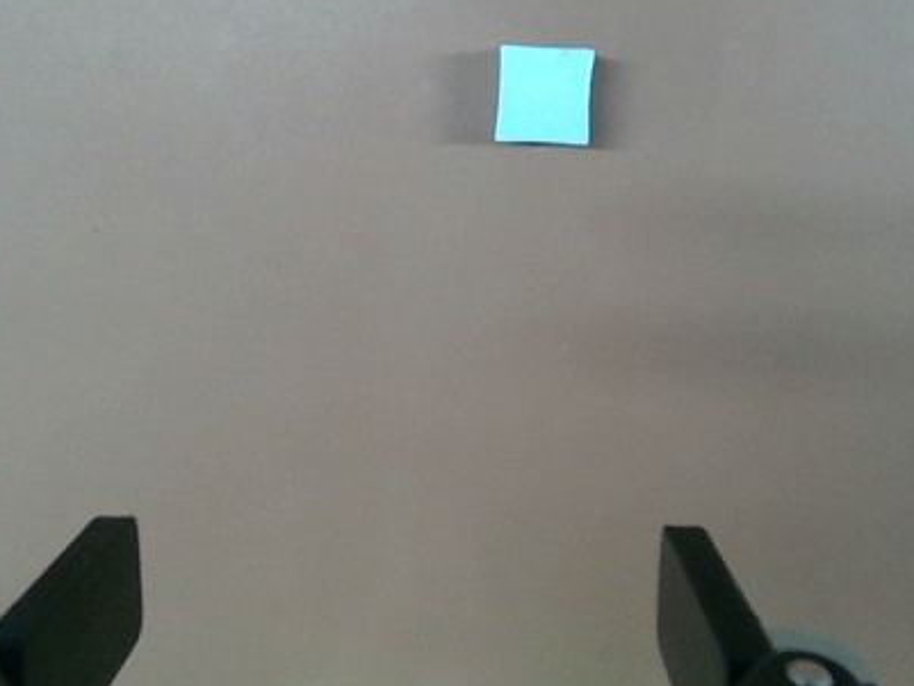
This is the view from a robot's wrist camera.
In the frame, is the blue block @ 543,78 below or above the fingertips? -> above
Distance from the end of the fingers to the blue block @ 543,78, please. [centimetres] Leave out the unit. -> 41.7
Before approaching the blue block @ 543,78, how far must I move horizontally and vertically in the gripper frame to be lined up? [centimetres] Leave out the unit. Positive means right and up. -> (6.3, 12.9)
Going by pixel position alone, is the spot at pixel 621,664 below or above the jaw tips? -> below
